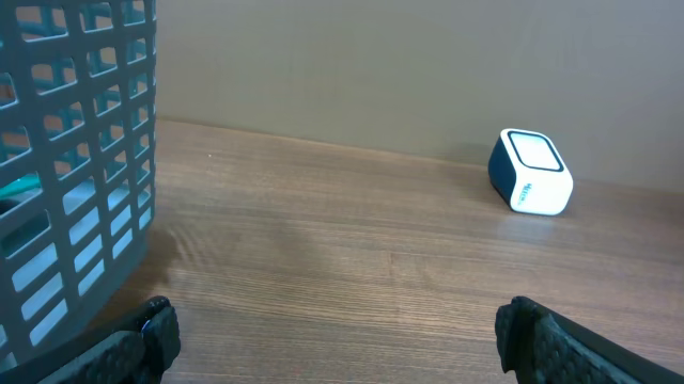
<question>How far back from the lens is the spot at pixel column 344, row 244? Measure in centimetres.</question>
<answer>38.8 centimetres</answer>
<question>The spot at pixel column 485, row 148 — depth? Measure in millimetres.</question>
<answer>631 millimetres</answer>
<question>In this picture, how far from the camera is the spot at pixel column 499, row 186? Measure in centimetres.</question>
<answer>54.2 centimetres</answer>
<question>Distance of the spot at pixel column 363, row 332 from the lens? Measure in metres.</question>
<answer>0.293 metres</answer>
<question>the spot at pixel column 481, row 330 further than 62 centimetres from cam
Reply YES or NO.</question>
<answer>NO</answer>
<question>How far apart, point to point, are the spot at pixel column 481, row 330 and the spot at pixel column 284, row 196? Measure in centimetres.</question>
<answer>27.3 centimetres</answer>
